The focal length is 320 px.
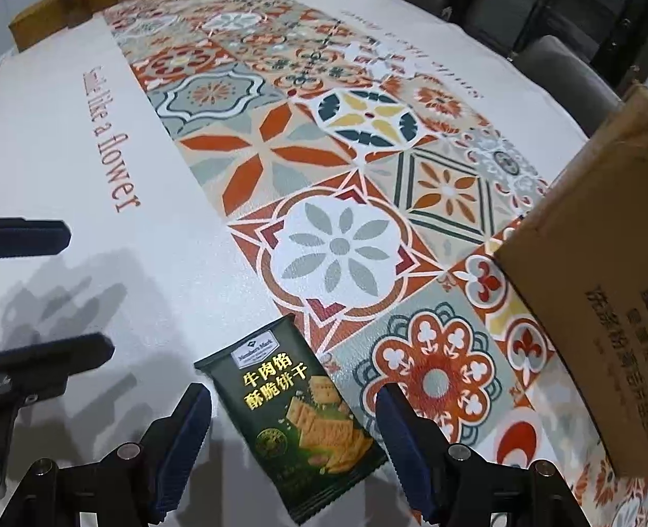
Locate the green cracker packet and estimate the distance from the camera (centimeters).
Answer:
(297, 420), 12.6 centimeters

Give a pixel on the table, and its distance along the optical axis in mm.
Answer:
(45, 153), 193 mm

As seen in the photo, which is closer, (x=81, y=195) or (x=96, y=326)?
(x=96, y=326)

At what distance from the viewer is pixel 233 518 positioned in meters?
0.108

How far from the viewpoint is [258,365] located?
134mm

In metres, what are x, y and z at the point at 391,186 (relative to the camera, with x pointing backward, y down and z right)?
(-0.213, -0.053, 0.047)

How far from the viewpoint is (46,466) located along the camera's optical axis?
0.048 meters

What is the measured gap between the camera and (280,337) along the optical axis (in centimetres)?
14.1

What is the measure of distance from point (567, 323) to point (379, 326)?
0.128m

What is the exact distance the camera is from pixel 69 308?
141 millimetres

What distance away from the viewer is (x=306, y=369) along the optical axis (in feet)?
0.448

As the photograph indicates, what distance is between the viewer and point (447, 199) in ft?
0.707

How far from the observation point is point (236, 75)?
26.0 centimetres

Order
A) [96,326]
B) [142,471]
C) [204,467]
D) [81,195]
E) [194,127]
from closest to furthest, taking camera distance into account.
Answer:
[142,471] → [204,467] → [96,326] → [81,195] → [194,127]

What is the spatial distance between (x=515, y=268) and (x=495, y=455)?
11.5 centimetres

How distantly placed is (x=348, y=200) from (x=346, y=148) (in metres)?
0.051

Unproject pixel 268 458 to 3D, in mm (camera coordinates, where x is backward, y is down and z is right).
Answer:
(-118, 84, -23)

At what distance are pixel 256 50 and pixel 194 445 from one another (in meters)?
0.360

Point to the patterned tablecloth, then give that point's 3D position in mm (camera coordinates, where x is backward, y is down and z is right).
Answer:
(330, 251), at (-181, -7, 4)

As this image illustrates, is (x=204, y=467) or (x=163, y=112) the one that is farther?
(x=163, y=112)
